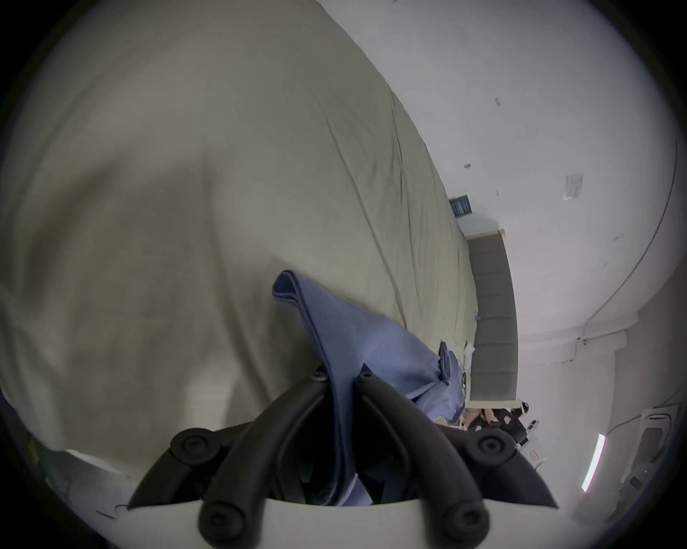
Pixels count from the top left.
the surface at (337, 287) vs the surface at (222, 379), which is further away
surface at (337, 287)
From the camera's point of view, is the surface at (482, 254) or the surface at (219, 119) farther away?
surface at (482, 254)
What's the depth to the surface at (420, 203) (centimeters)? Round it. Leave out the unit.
46
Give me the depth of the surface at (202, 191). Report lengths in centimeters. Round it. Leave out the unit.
10
